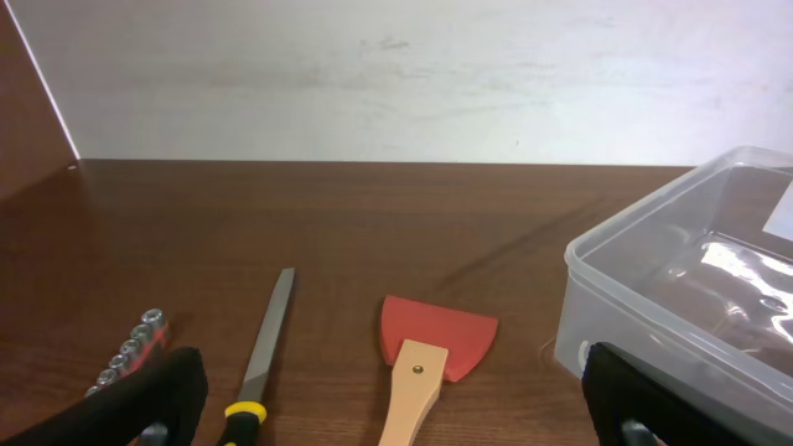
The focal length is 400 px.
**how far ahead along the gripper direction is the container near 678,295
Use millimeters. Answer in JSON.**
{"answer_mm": 228}

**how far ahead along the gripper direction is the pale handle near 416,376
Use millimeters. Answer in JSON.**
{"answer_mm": 131}

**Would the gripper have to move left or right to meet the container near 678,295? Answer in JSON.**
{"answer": "right"}

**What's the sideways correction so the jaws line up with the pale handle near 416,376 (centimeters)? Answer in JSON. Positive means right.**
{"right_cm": 1.4}

